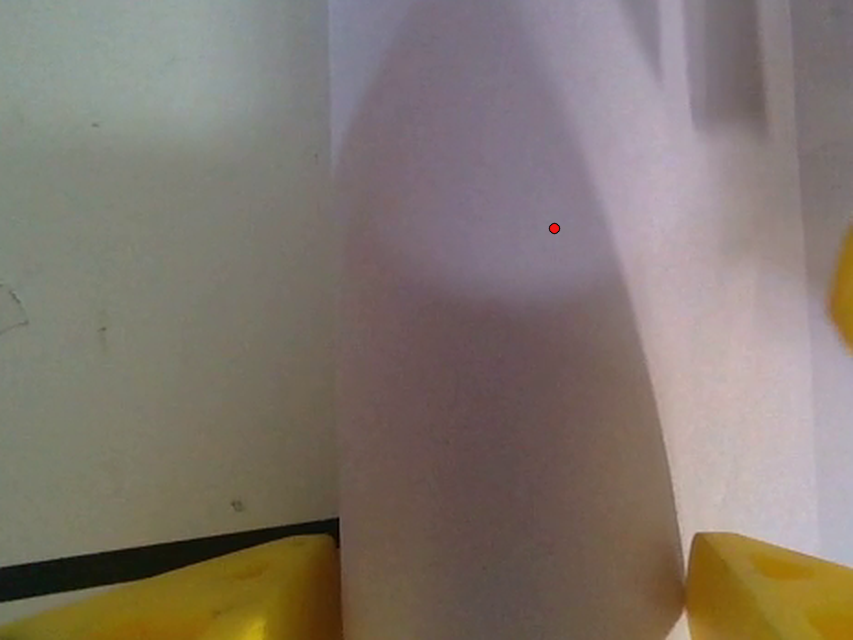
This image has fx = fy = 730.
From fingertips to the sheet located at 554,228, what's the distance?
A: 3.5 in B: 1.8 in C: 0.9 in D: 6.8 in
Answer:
B
